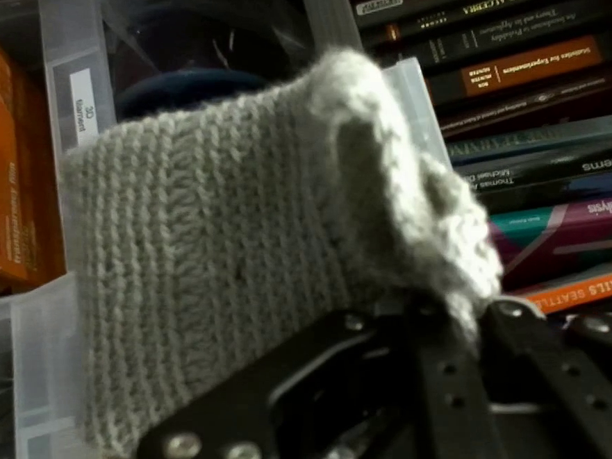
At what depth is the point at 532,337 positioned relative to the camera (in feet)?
0.360

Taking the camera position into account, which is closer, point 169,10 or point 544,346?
point 544,346

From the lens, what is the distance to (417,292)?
13.4 centimetres

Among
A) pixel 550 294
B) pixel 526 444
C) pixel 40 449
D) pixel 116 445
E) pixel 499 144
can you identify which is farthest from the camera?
pixel 499 144

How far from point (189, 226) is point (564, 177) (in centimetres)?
32.4

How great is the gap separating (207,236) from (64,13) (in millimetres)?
388

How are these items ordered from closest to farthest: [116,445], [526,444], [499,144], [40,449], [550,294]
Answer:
1. [526,444]
2. [116,445]
3. [40,449]
4. [550,294]
5. [499,144]

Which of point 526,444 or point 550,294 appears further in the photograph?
point 550,294

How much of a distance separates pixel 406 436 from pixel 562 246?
1.204 ft

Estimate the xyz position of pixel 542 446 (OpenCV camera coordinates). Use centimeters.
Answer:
(4.0, 3.7, 8.3)

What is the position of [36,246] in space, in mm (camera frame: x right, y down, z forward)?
(-231, 15, 460)

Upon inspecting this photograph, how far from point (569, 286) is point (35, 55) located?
1.712 feet

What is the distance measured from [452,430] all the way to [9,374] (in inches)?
16.38

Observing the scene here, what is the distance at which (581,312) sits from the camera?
333 millimetres

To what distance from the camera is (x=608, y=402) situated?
8.4 centimetres

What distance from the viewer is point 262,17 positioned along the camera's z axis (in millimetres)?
476

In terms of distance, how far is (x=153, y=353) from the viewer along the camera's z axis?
0.496 ft

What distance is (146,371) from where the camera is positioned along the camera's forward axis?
0.494 feet

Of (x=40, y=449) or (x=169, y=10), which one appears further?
(x=169, y=10)

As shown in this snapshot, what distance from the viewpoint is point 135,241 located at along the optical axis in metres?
0.155

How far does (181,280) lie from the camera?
6.02 inches

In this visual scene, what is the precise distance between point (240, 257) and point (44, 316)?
22.2 cm

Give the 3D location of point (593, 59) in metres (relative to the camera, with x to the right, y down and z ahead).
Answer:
(0.248, -0.147, 0.422)
